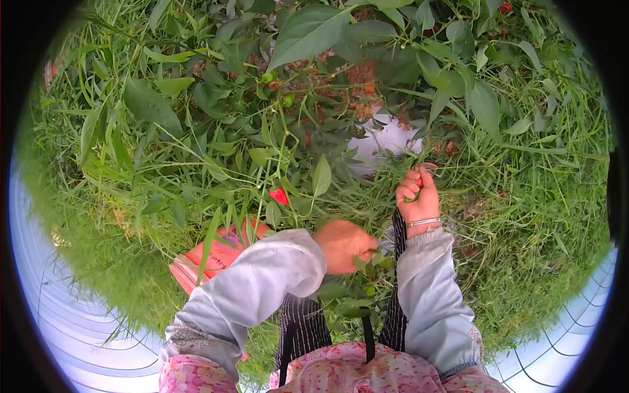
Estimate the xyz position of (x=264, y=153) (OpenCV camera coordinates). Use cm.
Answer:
(-7.2, -5.9, 26.6)

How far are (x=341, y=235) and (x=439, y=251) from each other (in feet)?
0.519

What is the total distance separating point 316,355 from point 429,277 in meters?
0.329

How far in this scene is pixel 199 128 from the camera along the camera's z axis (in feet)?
0.884

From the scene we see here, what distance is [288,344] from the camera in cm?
39.5

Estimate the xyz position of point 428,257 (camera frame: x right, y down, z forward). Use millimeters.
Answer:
(171, 92, 262)

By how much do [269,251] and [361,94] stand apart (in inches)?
17.01

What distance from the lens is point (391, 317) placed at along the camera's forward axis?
15.07 inches

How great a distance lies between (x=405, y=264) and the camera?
0.289 metres

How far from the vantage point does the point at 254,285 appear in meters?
0.225

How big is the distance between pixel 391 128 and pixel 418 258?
0.361 m

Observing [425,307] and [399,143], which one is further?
[399,143]

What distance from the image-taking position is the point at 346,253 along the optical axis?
0.257 metres

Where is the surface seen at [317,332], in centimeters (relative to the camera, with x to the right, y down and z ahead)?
(0.1, 34.4, 42.7)

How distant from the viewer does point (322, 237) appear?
0.900 ft

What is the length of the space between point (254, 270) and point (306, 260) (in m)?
0.067

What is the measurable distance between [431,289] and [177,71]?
57.7 centimetres

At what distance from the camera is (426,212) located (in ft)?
1.010

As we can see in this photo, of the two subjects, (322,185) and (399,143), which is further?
(399,143)

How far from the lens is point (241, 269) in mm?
234
